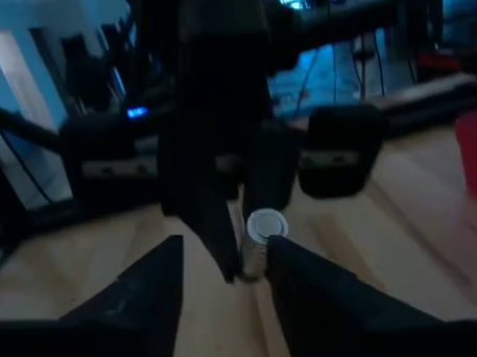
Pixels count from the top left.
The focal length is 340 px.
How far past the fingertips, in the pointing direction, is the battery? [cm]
2.0
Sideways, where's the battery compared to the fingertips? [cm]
right 1.7
